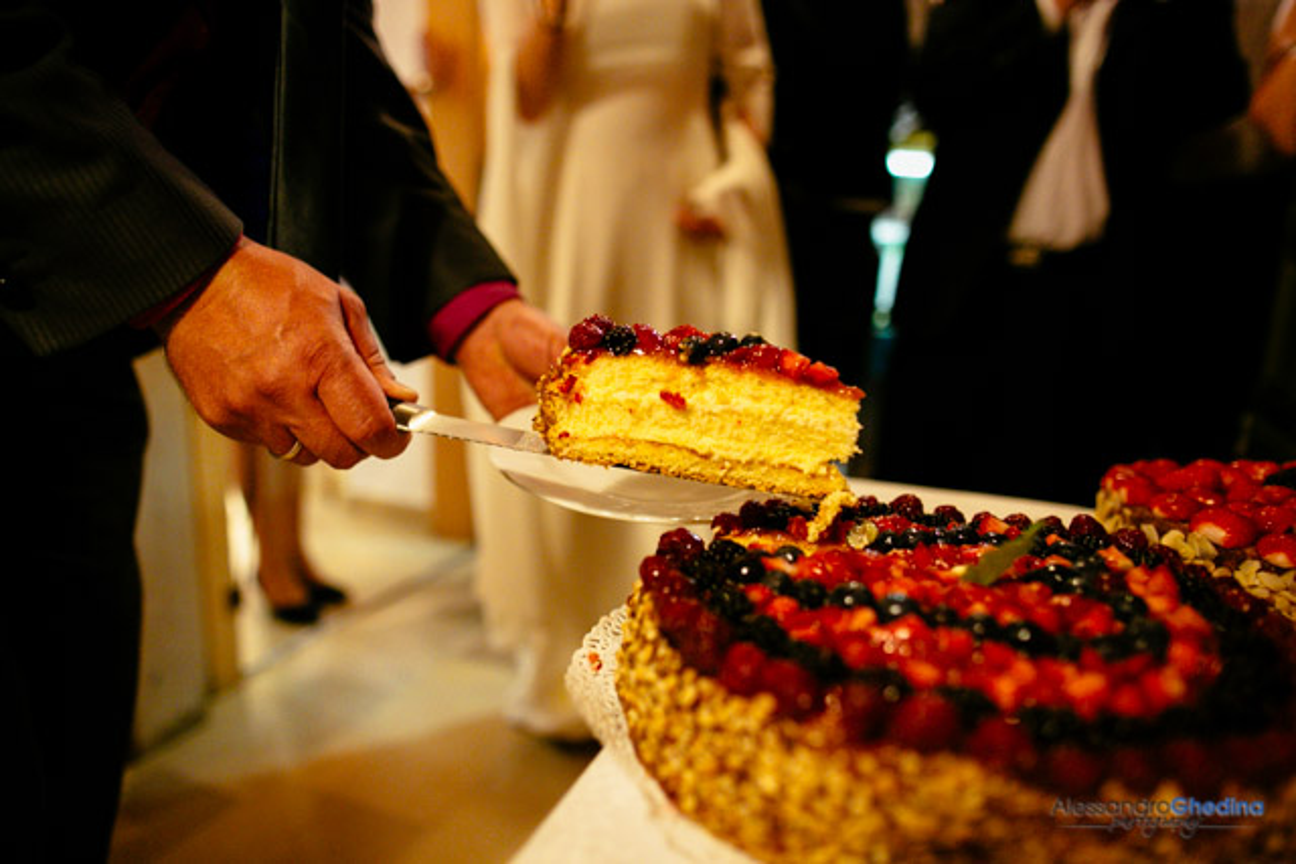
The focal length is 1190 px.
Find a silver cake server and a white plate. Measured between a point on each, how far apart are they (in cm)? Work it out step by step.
Silver cake server: at (464, 429), depth ≈ 49.6 cm
White plate: at (614, 486), depth ≈ 55.0 cm
Gap across the image ≈ 6.6 cm
Depth gap = 55.0 - 49.6 = 5.4 cm
Straight-line distance = sqrt(gap across the image^2 + depth gap^2) = sqrt(6.6^2 + 5.4^2) = 8.5 cm
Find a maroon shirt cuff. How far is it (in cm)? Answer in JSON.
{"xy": [466, 314], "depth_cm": 61.0}
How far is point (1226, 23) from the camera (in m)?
0.785
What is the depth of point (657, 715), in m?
0.404
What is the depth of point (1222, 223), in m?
0.846
